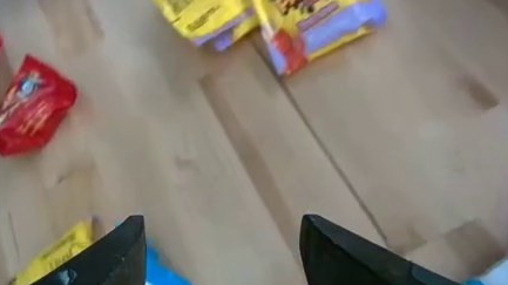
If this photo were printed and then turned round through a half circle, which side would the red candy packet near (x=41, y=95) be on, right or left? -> right
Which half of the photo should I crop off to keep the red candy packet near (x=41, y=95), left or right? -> right
